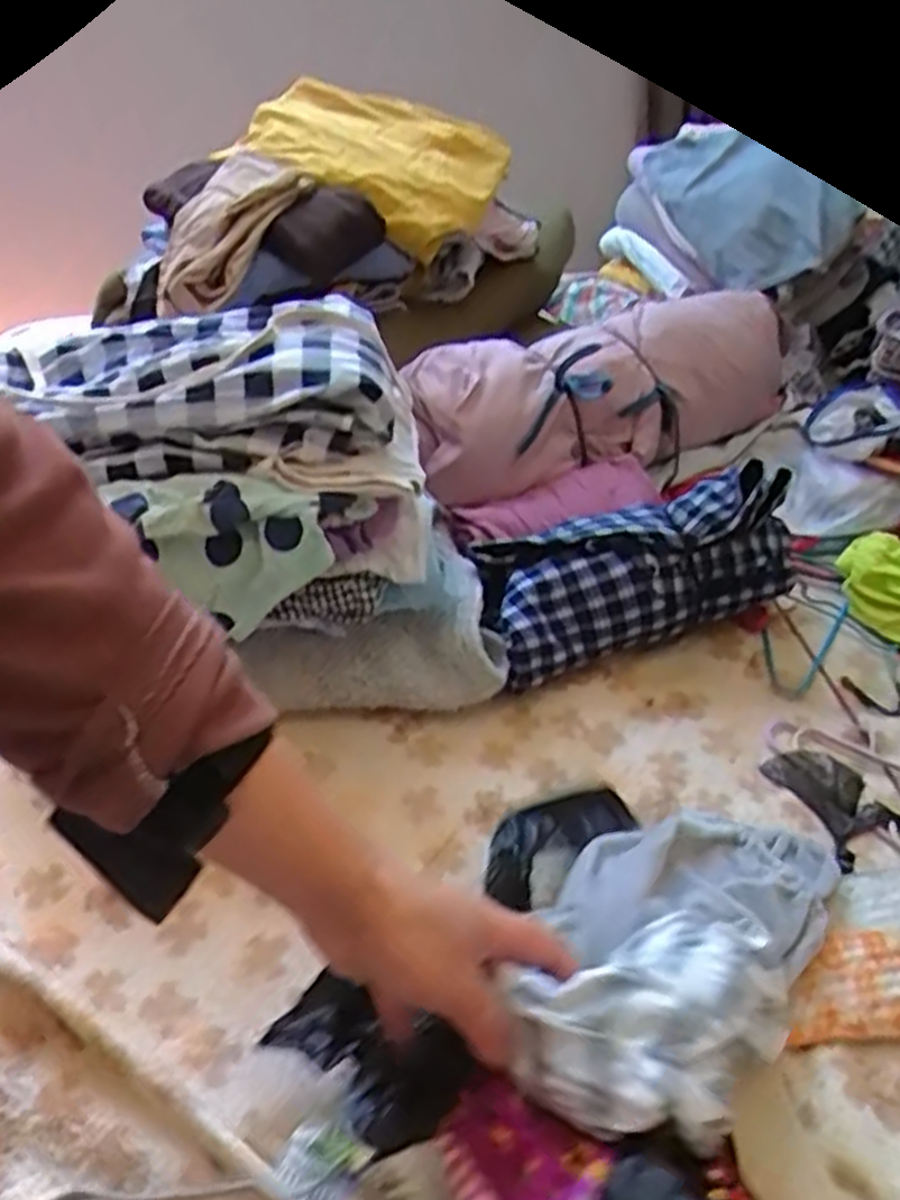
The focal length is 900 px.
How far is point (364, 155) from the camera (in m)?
0.949
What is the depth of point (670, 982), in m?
0.472
